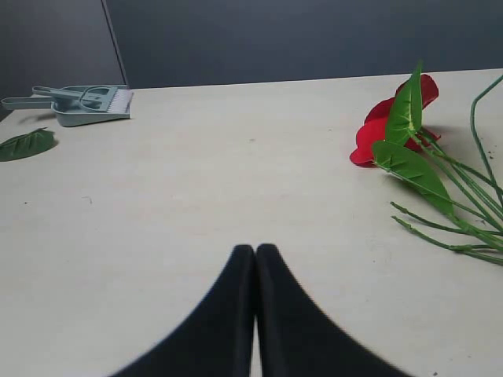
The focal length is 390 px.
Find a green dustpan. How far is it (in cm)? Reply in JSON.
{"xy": [86, 105], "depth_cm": 57.0}
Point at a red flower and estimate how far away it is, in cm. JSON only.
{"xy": [376, 137], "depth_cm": 43.2}
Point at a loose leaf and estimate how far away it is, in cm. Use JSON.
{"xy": [27, 144], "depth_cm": 49.8}
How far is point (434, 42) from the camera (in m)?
0.739
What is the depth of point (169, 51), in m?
0.808
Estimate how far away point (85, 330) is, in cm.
28.6
